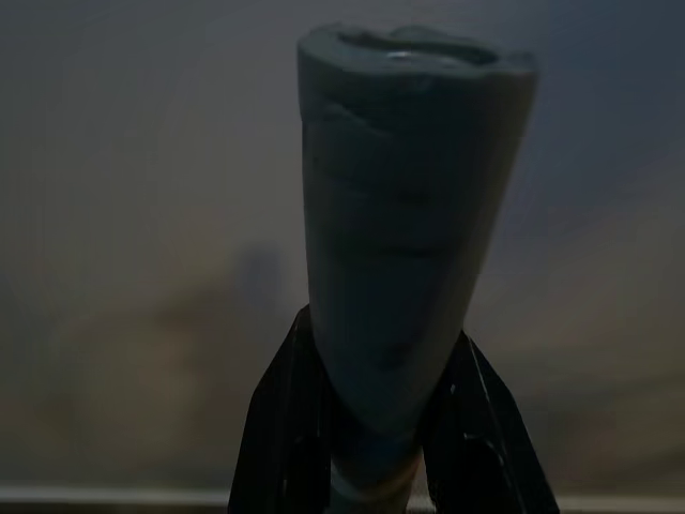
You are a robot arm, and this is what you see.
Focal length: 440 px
3D dist the spot at [506, 433] to the spot at [302, 347]: 3.4 cm
the spot at [305, 387] distance from lens: 6.6 cm
camera range to the spot at [389, 386]: 7.1 cm
the spot at [353, 354] camera distance: 6.9 cm
the spot at [506, 433] depth value: 6.7 cm
